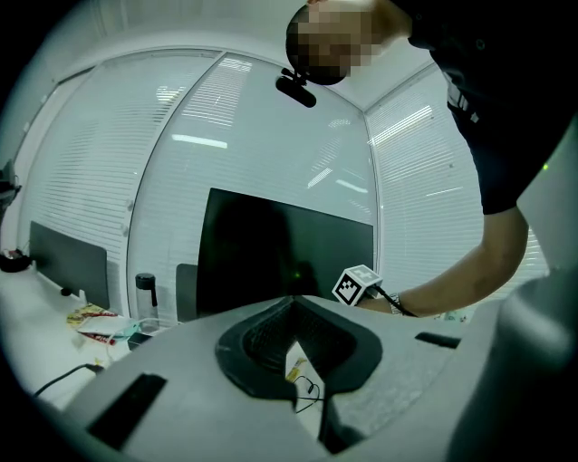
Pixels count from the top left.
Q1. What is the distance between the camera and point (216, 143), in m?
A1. 0.482

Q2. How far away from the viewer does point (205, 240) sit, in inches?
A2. 11.4

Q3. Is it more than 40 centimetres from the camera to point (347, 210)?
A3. yep

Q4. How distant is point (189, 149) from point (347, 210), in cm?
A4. 82.9

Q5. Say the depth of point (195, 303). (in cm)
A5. 36.9

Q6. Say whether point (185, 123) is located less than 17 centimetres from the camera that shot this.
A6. nope

